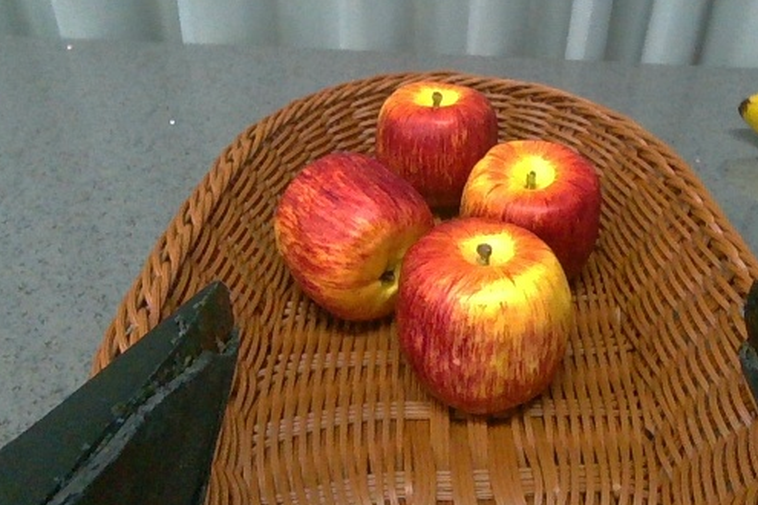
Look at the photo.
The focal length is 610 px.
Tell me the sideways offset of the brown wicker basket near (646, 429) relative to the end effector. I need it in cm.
8 centimetres right

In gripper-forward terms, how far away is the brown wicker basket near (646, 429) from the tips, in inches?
roughly 3 inches

